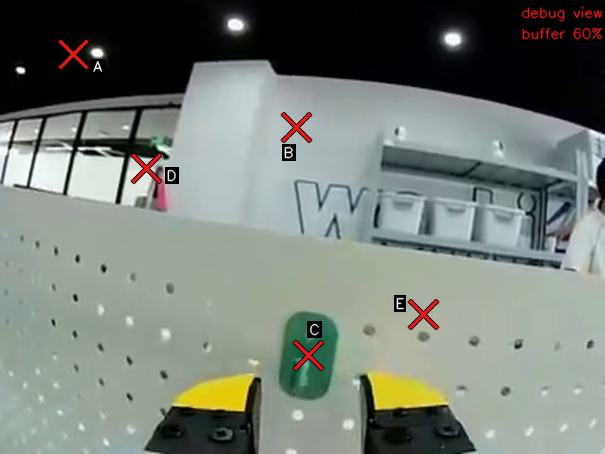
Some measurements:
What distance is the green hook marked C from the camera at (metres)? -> Around 0.15 m
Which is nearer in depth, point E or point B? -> Point E
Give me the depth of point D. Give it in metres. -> Around 3.40 m
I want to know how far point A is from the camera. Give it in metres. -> Around 2.92 m
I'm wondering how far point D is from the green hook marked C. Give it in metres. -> Around 3.75 m
